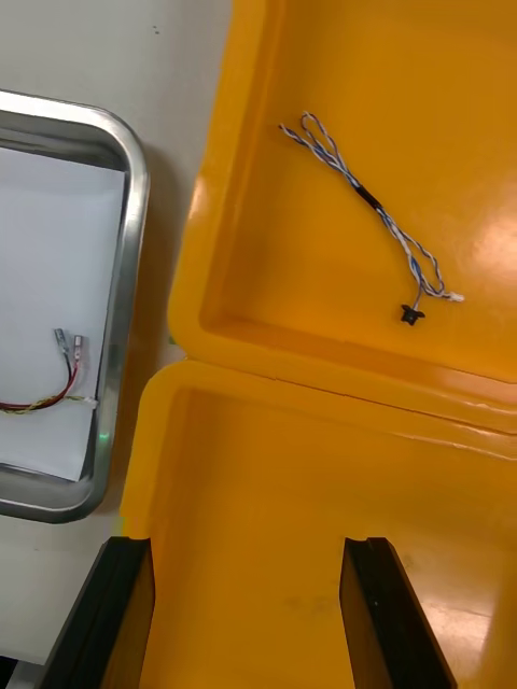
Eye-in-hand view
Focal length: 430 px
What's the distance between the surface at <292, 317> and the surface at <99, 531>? 8.4 inches.
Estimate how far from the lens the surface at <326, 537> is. 12.0 inches.
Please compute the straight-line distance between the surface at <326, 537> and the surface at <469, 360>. 6.3 inches.
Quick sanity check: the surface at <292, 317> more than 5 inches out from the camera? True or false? True.
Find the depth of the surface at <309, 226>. 10.6 inches.
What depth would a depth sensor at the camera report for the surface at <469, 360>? 11.1 inches.
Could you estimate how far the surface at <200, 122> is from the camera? 10.4 inches.
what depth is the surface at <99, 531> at 12.4 inches.
